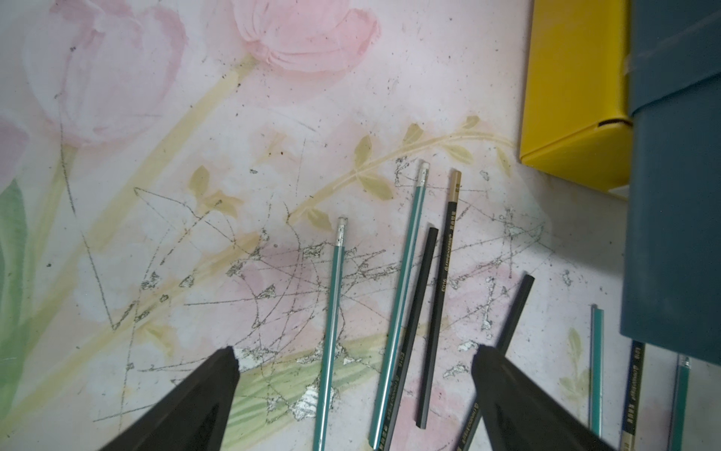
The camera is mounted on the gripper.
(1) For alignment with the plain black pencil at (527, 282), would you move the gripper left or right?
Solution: Right.
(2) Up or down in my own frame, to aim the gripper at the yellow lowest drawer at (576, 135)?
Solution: Up.
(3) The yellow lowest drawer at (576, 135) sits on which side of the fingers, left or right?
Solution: Right.
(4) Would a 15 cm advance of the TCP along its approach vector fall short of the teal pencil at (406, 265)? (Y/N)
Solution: N.
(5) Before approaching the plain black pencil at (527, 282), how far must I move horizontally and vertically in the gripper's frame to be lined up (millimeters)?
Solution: Right: 140 mm; down: 48 mm.
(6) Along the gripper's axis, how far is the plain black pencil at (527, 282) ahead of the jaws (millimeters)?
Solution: Around 100 mm.
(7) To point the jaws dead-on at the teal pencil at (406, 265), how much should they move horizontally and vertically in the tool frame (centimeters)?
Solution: Right: 3.8 cm; down: 2.4 cm.
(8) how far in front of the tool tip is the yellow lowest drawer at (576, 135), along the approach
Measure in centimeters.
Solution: Around 11.6 cm.
